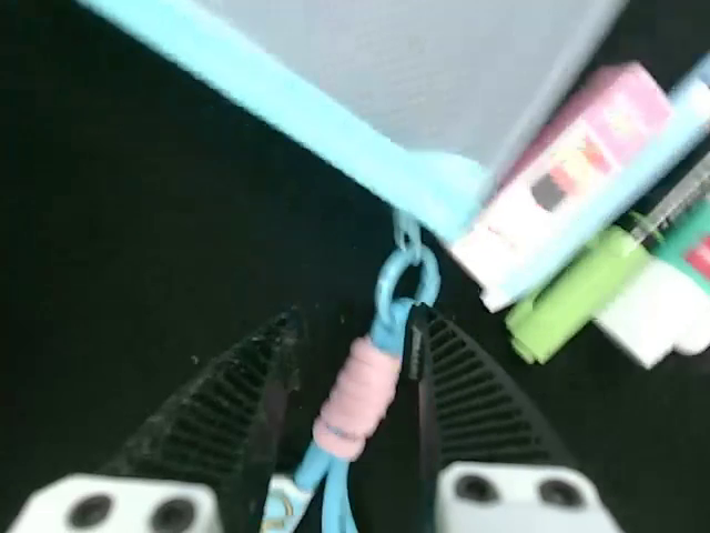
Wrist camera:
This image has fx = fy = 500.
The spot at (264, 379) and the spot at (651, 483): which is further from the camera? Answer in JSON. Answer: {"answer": "spot at (651, 483)"}
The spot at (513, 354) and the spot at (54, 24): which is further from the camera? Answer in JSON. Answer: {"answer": "spot at (513, 354)"}
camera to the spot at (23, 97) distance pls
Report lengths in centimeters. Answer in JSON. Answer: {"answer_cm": 12.6}
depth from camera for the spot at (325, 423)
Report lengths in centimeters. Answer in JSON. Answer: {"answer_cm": 14.1}
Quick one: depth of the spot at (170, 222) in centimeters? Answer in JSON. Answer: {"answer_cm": 13.5}
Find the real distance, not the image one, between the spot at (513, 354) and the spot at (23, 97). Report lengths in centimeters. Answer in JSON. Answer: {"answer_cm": 14.9}
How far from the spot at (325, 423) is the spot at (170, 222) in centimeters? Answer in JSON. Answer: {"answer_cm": 7.0}
